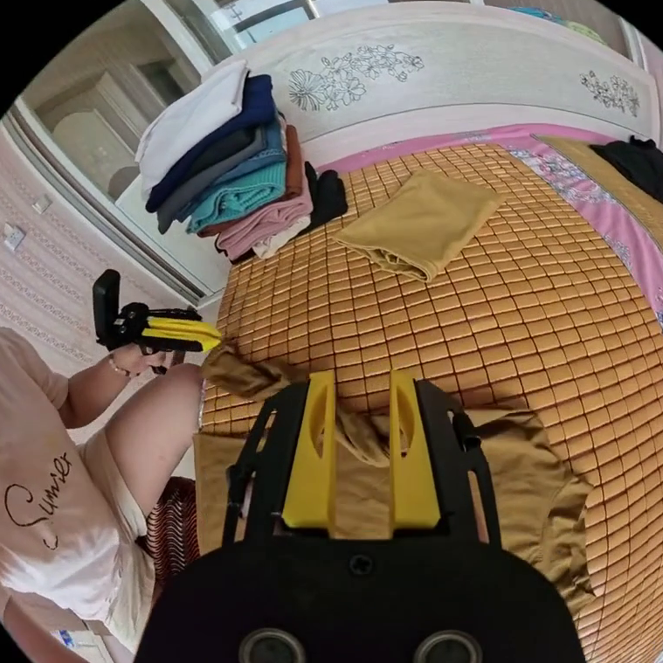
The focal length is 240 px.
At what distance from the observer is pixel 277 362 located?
0.38 m

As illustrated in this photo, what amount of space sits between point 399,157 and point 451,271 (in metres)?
0.47

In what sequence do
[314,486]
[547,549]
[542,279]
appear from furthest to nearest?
[542,279] → [547,549] → [314,486]

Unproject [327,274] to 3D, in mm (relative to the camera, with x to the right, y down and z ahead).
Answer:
(-9, -100, 430)

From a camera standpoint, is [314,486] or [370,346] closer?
[314,486]

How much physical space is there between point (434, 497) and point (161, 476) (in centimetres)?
57.0

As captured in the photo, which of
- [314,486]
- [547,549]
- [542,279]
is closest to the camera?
[314,486]

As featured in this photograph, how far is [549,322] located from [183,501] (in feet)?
2.65

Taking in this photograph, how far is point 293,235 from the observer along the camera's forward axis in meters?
0.52

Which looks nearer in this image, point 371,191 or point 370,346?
point 370,346

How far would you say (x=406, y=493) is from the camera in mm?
55

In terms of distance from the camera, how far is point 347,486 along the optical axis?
0.24m

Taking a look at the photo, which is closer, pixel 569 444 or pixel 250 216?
pixel 569 444

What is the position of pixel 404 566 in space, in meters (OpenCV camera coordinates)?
(0.014, 0.048, 0.034)

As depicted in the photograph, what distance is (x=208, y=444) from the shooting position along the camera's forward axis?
0.36 metres

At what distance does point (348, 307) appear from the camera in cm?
37.3

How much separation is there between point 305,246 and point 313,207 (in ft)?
0.28

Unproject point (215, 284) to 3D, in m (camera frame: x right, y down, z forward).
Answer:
(-0.725, -0.308, 1.459)

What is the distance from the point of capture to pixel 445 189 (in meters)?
0.41

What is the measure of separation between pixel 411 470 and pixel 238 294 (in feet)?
1.75

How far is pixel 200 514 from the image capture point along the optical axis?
0.30 metres

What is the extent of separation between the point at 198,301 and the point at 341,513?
1.65 m

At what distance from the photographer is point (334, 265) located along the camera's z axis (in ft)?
1.42
